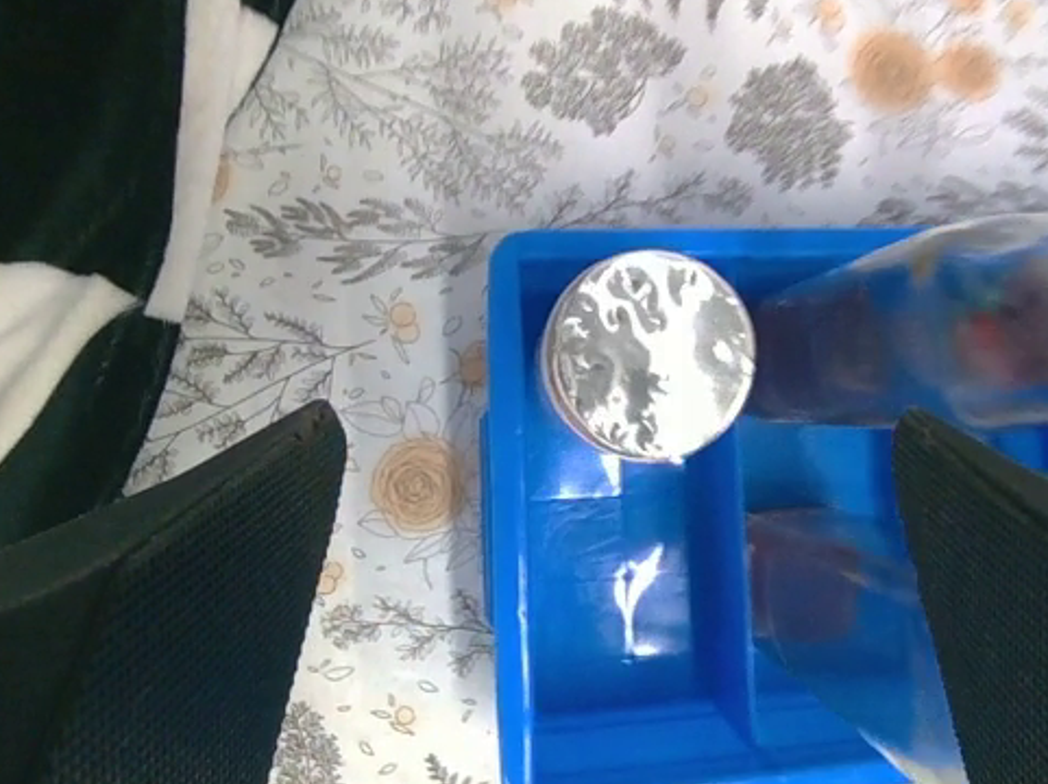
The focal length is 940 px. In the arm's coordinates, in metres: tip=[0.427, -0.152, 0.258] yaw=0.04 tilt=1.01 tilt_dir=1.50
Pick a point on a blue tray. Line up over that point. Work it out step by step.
Blue tray: pixel (652, 713)
Going straight down, the gripper lands at: (559, 423)
Offset right in the picture ≈ 0.051 m
Offset up in the picture ≈ -0.118 m
Picture right, in the arm's axes = (cos(yaw), sin(yaw)) = (cos(0.04), sin(0.04)) = (0.999, 0.040)
Picture up, in the arm's axes = (-sin(yaw), cos(yaw)) = (-0.040, 0.999)
Move = offset right × picture right + offset up × picture up = 0.051 × (0.999, 0.040) + (-0.118) × (-0.040, 0.999) = (0.056, -0.116) m
Goal = tip + move = (0.427, -0.152) + (0.056, -0.116) = (0.483, -0.268) m
Length of the move = √(0.056² + (-0.116)²) = 0.129 m
Lined up before the move (within 0.02 m)? 0.129 ≥ 0.02, so no
